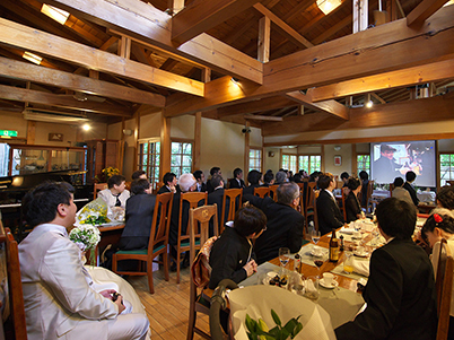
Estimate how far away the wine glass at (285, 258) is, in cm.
169.3
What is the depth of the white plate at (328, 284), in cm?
150.1
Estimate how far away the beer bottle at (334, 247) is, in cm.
194.0
